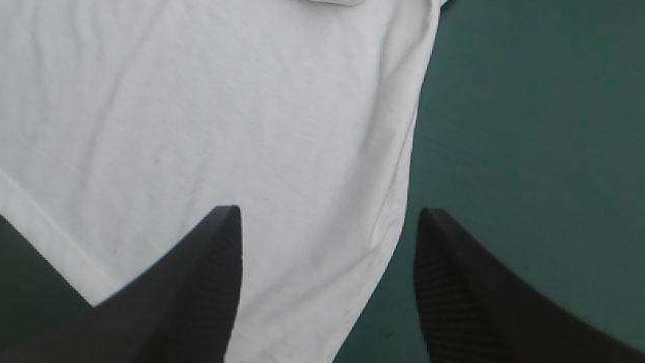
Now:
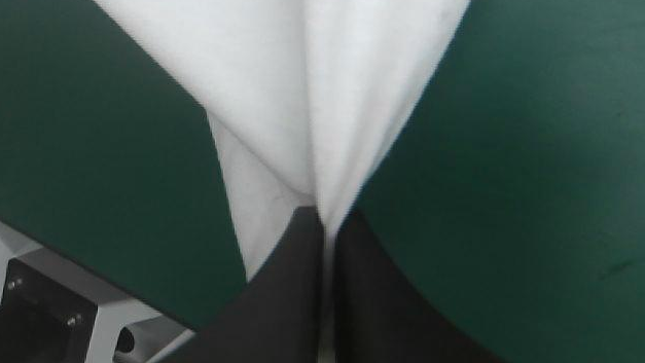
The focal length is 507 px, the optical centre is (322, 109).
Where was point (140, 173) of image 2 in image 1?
out of view
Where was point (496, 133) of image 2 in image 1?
out of view
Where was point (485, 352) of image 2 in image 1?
on the gripper
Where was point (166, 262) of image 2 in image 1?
out of view
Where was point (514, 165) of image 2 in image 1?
out of view
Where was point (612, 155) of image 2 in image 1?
out of view
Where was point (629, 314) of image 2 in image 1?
out of view
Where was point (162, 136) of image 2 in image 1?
out of view
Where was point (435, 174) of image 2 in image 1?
out of view
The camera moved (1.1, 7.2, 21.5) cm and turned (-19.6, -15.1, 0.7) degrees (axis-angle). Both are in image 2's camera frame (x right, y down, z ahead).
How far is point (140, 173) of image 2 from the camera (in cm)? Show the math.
In image 1: out of view, so can't triangulate
Depth ≈ 20.7 cm
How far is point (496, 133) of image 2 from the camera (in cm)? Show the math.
In image 1: out of view, so can't triangulate
Depth ≈ 16.0 cm
